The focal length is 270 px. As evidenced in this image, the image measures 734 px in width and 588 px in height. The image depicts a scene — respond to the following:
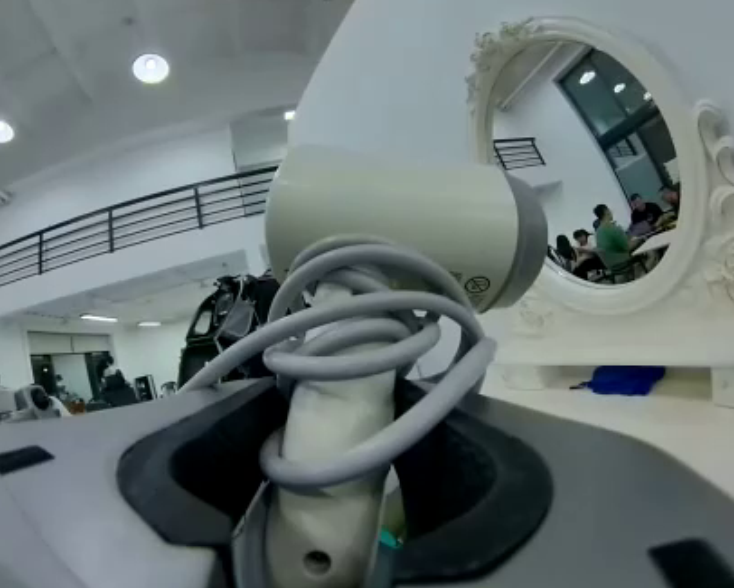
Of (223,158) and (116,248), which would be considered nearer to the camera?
(116,248)

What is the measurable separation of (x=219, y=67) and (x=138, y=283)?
3.969 meters

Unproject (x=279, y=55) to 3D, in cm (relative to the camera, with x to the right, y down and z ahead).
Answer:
(-155.3, -440.5, 371.9)

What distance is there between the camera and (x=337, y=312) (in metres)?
0.098

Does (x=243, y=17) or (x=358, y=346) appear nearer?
(x=358, y=346)

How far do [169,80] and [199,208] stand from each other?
237.9 centimetres

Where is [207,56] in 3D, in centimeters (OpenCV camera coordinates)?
(-263.9, -392.0, 303.8)

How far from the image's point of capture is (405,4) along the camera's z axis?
0.660 metres

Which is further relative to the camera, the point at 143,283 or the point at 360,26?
the point at 143,283

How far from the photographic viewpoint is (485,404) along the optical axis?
0.086m

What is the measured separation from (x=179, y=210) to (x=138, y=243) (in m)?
0.817

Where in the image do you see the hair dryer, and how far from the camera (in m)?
(395, 232), 0.110 m

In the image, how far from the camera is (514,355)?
2.261 feet

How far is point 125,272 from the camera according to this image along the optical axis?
3.140 m

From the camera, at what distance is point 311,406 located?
95mm

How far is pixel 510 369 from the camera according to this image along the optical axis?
0.685 m

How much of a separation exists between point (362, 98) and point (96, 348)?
818.9 centimetres

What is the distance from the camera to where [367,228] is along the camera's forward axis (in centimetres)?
10.9
